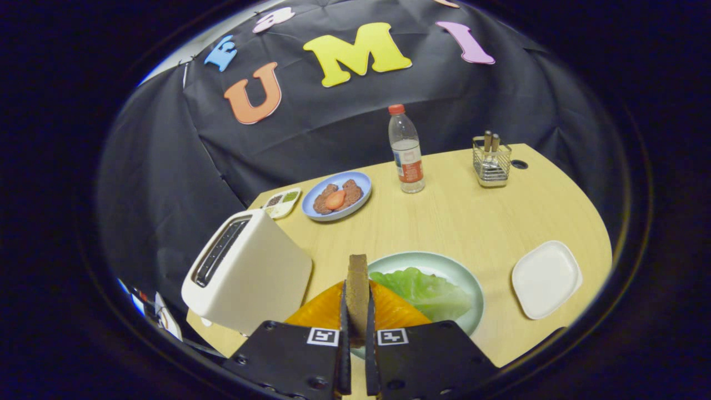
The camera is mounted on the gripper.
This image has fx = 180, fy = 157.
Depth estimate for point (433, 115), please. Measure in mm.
Roughly 577 millimetres

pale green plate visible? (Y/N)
Y

